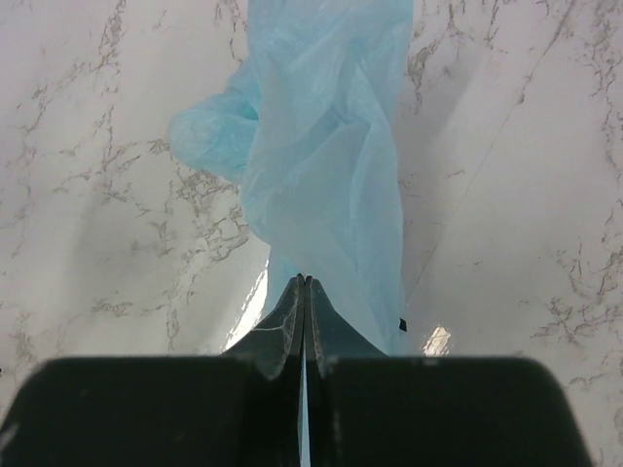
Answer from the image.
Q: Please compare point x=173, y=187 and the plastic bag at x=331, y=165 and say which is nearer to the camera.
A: The plastic bag at x=331, y=165
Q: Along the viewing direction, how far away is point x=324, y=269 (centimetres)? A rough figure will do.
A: 24 cm
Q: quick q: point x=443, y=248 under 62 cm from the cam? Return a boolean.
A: True
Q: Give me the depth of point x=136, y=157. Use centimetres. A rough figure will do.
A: 32 cm
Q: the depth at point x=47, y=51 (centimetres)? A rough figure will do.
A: 34 cm
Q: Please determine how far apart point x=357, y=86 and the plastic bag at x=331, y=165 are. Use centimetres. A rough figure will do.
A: 6 cm
